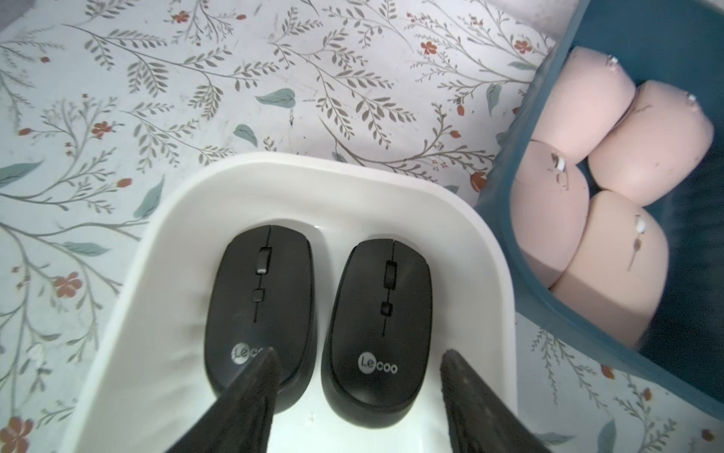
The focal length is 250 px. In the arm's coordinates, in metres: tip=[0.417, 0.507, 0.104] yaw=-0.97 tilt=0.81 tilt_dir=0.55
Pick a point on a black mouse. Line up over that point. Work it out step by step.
Black mouse: pixel (380, 326)
Spot straight below the gripper: (356, 353)
Error right in the image ≈ 0.015 m
Error up in the image ≈ 0.013 m
Image right, in the arm's axes = (cos(yaw), sin(yaw)) = (cos(-0.97), sin(-0.97)) = (0.565, -0.825)
Image up, in the arm's axes = (-sin(yaw), cos(yaw)) = (0.825, 0.565)
Move = error right · image right + error up · image up = 0.015 · (0.565, -0.825) + 0.013 · (0.825, 0.565) = (0.019, -0.005) m
New position = tip + move = (0.417, 0.507) + (0.019, -0.005) = (0.436, 0.502) m
Distance to move = √(0.019² + (-0.005)²) = 0.01965 m
Lined up already (within 0.02 m)? 0.01965 < 0.02, so yes
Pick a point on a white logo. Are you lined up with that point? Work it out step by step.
White logo: pixel (368, 364)
Spot straight below the gripper: (356, 353)
Error right in the image ≈ 0.007 m
Error up in the image ≈ -0.005 m
Image right, in the arm's axes = (cos(yaw), sin(yaw)) = (cos(-0.97), sin(-0.97)) = (0.565, -0.825)
Image up, in the arm's axes = (-sin(yaw), cos(yaw)) = (0.825, 0.565)
Move = error right · image right + error up · image up = 0.007 · (0.565, -0.825) + (-0.005) · (0.825, 0.565) = (0.000, -0.009) m
New position = tip + move = (0.417, 0.507) + (0.000, -0.009) = (0.417, 0.498) m
Distance to move = √(0.000² + (-0.009)²) = 0.009 m
Lined up (within 0.02 m)? 0.009 < 0.02, so yes
